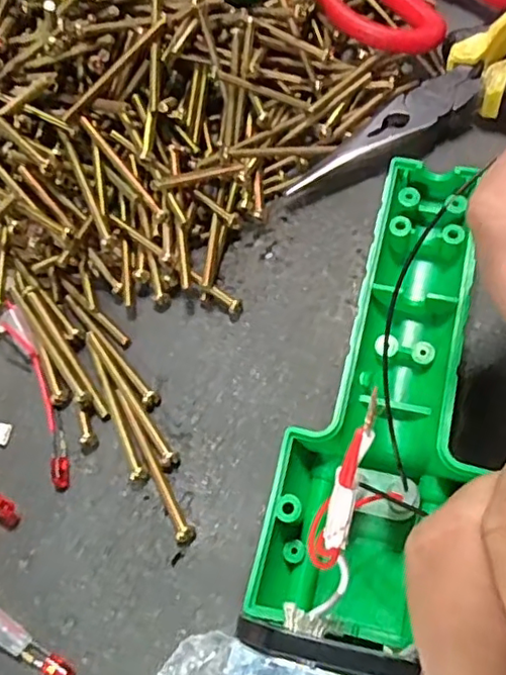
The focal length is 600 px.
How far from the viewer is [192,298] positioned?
0.23 meters

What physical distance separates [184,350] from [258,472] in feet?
0.17

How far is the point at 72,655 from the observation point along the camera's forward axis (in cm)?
18.4

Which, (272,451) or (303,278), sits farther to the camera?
(303,278)

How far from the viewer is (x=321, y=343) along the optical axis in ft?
0.68

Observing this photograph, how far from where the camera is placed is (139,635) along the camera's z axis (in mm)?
184

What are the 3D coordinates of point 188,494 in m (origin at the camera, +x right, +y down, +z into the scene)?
(-0.019, 0.051, 0.200)

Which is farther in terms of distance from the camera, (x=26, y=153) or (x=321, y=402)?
(x=26, y=153)

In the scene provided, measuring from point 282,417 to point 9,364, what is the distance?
10.3 centimetres

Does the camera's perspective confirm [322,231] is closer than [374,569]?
No

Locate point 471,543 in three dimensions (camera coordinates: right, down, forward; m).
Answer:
(0.037, 0.035, 0.098)

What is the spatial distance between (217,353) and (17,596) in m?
0.10

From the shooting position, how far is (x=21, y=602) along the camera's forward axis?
192 mm

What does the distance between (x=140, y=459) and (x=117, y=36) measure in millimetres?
163

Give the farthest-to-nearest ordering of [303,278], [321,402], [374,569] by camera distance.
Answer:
[303,278], [321,402], [374,569]

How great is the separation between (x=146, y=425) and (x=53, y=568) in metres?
0.05

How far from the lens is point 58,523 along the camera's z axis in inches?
7.96

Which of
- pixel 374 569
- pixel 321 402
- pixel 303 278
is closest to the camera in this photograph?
pixel 374 569

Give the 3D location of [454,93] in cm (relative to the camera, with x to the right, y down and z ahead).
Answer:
(8.5, -10.1, 24.1)

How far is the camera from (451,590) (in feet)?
0.31

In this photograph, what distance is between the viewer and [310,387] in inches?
8.02

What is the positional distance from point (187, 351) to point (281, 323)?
0.04 metres

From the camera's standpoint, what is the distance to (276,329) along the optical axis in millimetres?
215
